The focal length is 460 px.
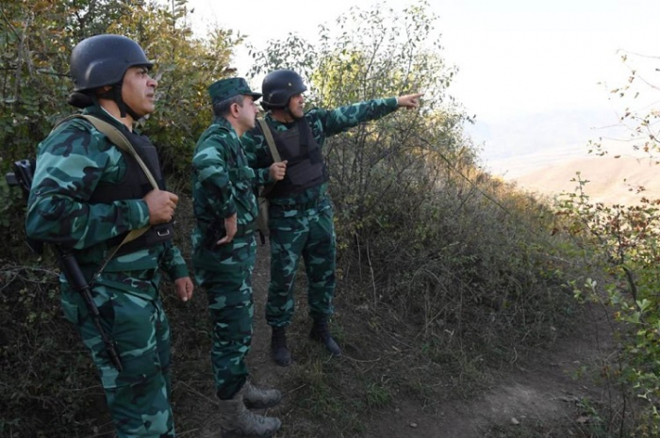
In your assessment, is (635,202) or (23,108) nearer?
(23,108)

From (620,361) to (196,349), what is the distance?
300 centimetres

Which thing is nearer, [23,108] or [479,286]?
[23,108]

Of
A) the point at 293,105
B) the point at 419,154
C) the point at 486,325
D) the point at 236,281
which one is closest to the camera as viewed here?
the point at 236,281

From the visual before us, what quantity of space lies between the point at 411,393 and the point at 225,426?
4.86 feet

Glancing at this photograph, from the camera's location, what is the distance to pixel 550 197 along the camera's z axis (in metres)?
8.13

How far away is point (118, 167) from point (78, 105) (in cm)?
39

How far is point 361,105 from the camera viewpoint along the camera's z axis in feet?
11.6

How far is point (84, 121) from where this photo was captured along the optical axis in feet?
5.96

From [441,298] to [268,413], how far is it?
7.44 feet

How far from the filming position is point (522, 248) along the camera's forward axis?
516cm

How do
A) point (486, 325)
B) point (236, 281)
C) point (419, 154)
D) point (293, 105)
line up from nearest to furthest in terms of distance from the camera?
1. point (236, 281)
2. point (293, 105)
3. point (486, 325)
4. point (419, 154)

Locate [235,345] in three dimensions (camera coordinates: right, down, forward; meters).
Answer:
(-0.56, 0.75, 2.69)

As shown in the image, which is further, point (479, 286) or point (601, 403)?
point (479, 286)

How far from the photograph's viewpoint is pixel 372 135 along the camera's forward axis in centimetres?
488

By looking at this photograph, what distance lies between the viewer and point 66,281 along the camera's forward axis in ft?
6.20

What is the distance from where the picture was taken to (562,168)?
114ft

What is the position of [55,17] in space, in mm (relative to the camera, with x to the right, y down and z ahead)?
(-1932, -1418, 3199)

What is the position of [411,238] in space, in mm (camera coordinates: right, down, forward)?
(888, 216, 4957)

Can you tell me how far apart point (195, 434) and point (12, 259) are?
1.75 m

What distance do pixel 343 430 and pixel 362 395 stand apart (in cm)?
39

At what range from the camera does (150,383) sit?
1907mm

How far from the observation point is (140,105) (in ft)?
6.57
